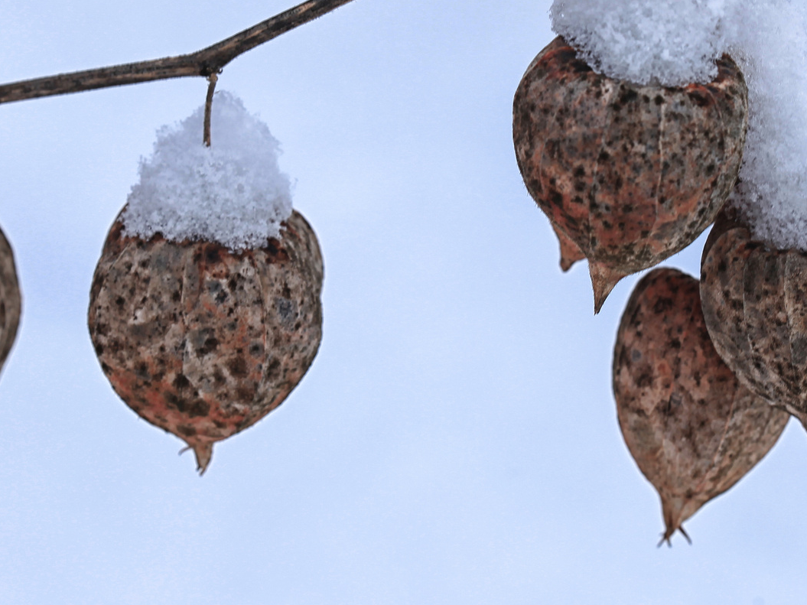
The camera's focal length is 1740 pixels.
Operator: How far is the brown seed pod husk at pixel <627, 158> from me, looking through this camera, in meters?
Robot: 0.313 m
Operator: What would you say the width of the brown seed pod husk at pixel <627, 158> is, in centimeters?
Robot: 4.2 cm
